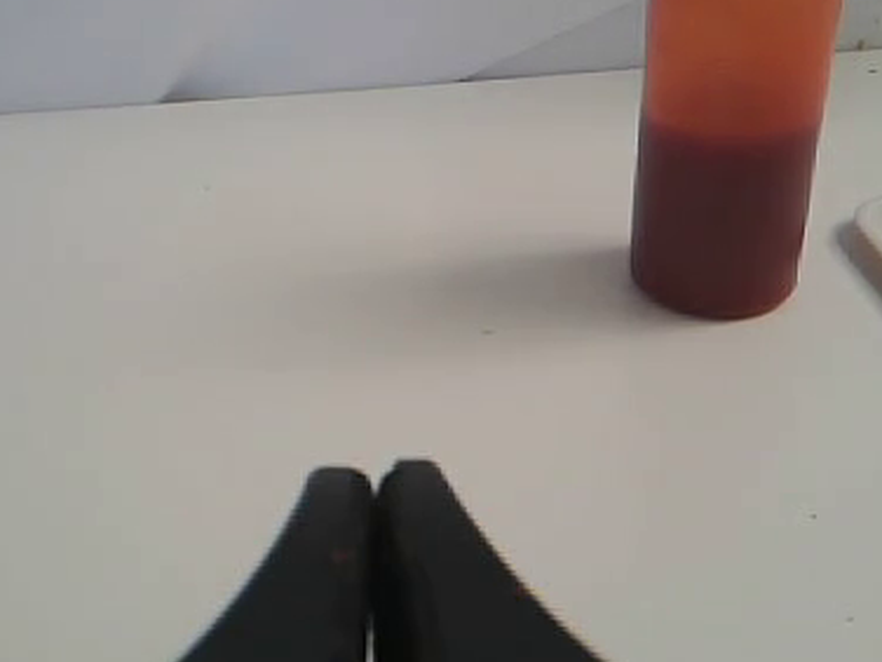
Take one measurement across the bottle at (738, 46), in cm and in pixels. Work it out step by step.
True span ≈ 6.6 cm
Opposite edges: (646, 33), (832, 60)
Span in pixels = √((832 - 646)² + (60 - 33)²) = 188 px
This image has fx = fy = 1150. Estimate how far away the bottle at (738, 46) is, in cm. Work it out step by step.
Depth = focal length · true span / span in pixels = 1150 · 6.6 / 188 = 40.4 cm
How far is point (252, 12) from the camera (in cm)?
65.4
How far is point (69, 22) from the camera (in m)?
0.65
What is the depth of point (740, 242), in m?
0.45
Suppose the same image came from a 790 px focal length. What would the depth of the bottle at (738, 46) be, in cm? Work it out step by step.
Depth = focal length · true span / span in pixels = 790 · 6.6 / 188 = 27.7 cm
